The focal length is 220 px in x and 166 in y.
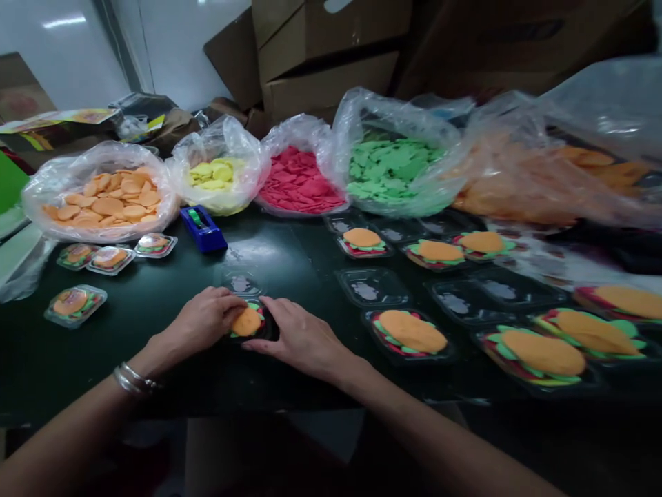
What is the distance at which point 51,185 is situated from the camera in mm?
339

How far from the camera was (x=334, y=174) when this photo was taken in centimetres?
60.2

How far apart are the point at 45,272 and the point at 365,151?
863 millimetres

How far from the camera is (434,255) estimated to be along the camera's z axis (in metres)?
0.505

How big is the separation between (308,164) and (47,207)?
2.458 ft

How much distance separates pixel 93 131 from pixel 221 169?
78.6 cm

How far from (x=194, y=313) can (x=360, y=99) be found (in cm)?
70.1

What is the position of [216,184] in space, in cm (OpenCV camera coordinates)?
(-29.9, -25.0, 56.0)

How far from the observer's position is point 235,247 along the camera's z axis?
443mm

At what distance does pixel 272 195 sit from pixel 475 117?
47.7 centimetres

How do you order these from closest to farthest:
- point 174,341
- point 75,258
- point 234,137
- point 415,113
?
point 174,341 → point 75,258 → point 234,137 → point 415,113

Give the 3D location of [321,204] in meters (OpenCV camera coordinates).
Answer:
(-0.022, -0.137, 0.573)

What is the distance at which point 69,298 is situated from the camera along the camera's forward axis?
0.666 feet

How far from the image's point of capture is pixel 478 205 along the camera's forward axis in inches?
26.85

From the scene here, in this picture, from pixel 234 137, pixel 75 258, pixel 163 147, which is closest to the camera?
pixel 75 258

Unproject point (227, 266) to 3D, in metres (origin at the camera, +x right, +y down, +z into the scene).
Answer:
(-0.176, 0.047, 0.372)

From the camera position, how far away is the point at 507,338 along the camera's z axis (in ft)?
1.303

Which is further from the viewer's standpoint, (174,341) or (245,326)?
(245,326)

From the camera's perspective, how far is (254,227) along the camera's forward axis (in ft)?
1.762

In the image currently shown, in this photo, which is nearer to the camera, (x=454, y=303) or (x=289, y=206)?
(x=454, y=303)

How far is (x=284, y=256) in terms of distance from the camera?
1.484 feet

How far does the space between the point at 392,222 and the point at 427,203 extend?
0.257ft

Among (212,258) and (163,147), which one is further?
(163,147)
